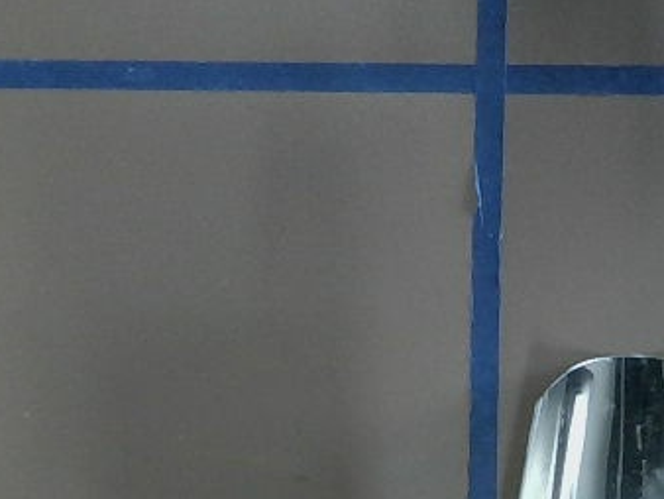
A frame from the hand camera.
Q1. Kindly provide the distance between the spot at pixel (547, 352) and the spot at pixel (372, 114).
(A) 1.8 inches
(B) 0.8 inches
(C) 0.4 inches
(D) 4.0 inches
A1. D

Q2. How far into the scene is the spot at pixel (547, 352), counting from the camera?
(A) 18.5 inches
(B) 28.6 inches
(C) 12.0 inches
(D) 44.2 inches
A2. C

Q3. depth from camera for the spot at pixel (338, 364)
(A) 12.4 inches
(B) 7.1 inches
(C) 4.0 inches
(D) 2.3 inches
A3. A

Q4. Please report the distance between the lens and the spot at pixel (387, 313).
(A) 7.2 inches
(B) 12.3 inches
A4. B

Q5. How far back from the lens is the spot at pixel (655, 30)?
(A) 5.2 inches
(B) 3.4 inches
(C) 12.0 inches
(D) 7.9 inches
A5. C

